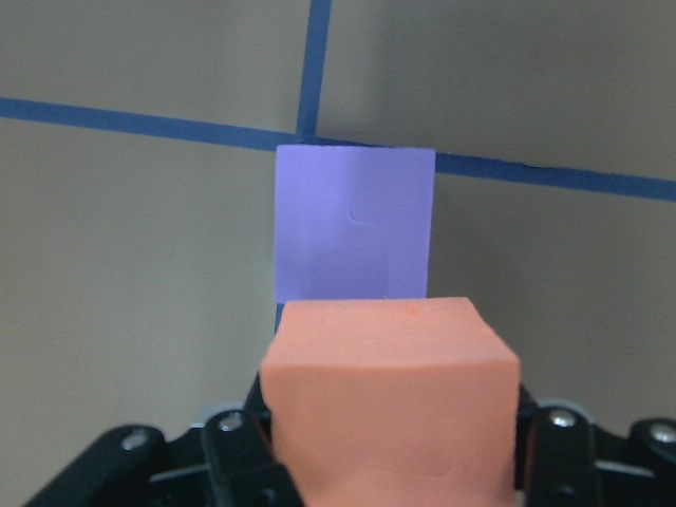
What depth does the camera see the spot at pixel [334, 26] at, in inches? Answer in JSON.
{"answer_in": 9.2}

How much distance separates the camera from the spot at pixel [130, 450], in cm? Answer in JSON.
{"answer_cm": 9.9}

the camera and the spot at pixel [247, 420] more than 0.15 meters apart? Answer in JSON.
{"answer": false}

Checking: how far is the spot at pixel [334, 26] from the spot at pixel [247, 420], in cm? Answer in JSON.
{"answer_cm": 19.1}

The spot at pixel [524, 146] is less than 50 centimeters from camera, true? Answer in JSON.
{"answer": true}

